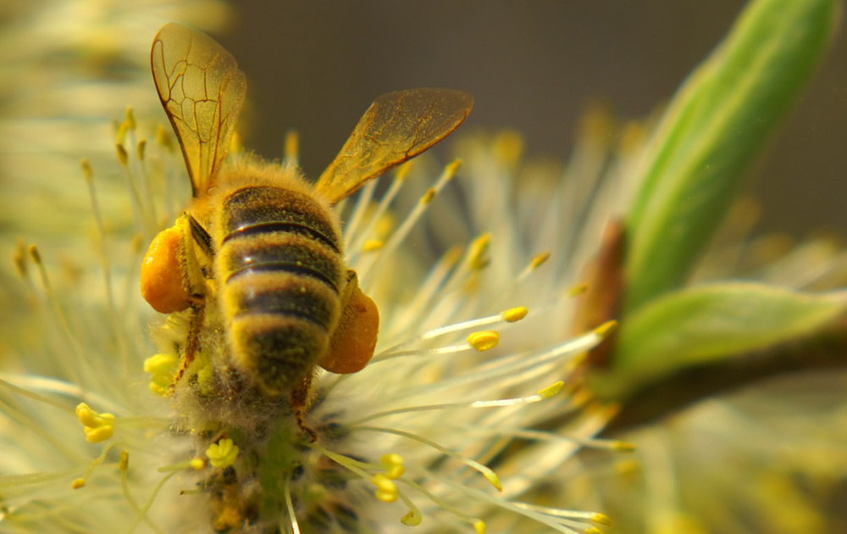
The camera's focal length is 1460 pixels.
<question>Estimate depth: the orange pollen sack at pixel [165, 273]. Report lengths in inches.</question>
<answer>1.9</answer>
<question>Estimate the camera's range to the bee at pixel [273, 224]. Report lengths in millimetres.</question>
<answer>46</answer>
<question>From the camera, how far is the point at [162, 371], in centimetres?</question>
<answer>5.2</answer>
